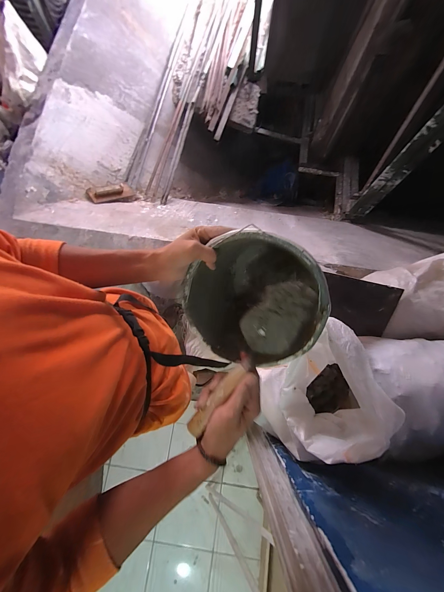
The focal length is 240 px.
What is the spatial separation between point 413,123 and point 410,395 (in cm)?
132.6

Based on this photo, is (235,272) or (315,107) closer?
(235,272)

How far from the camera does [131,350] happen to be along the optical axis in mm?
382

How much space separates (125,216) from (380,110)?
1.78 m

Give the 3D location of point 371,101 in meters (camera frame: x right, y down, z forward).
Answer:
(0.990, -1.283, 1.602)

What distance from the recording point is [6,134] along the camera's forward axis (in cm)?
133.4

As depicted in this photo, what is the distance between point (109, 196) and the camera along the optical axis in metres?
1.41

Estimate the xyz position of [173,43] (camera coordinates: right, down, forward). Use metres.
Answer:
(-0.378, -1.952, 1.871)

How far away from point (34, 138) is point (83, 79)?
54.3cm

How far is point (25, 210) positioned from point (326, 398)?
151.2 centimetres

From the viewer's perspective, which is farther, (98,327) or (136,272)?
(136,272)

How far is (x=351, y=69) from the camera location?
1611 mm

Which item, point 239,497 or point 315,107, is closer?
point 239,497

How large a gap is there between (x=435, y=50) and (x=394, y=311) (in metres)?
1.46

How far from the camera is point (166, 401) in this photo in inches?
18.11

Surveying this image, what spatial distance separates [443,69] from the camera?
110.9 centimetres

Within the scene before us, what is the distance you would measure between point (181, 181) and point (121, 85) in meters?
0.68

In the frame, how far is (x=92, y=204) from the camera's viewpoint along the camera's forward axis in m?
1.35

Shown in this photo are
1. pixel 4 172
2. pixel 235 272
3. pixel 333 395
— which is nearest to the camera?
pixel 235 272

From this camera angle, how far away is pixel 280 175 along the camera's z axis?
230.6 cm

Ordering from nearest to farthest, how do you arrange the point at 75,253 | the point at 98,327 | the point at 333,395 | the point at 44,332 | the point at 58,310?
the point at 44,332 → the point at 58,310 → the point at 98,327 → the point at 75,253 → the point at 333,395

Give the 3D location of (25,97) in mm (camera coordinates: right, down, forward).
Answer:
(-1045, -1056, 1287)

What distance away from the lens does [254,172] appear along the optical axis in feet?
7.76
